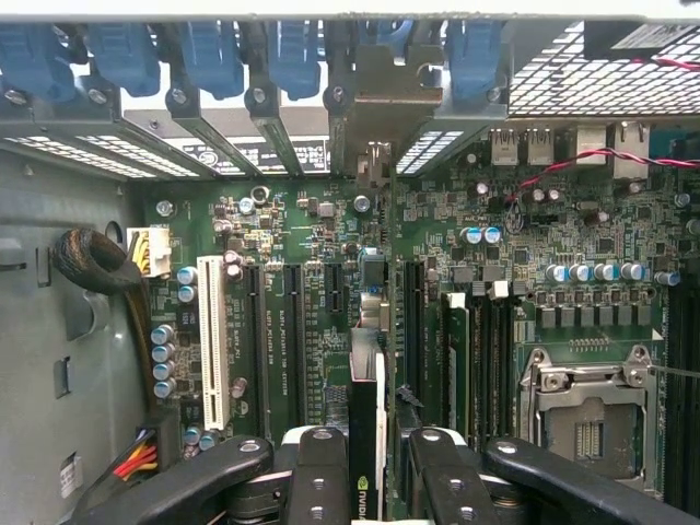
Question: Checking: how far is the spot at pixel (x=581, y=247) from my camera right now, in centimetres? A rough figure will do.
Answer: 23 cm.

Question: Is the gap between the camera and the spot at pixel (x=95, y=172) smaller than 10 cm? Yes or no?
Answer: No.

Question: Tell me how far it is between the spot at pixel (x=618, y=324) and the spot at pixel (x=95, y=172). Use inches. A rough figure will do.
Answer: 10 in.

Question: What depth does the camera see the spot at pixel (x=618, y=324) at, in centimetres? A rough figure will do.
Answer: 23 cm.

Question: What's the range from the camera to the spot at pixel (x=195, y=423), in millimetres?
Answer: 221 mm.

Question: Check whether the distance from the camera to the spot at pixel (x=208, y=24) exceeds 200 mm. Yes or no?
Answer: No.

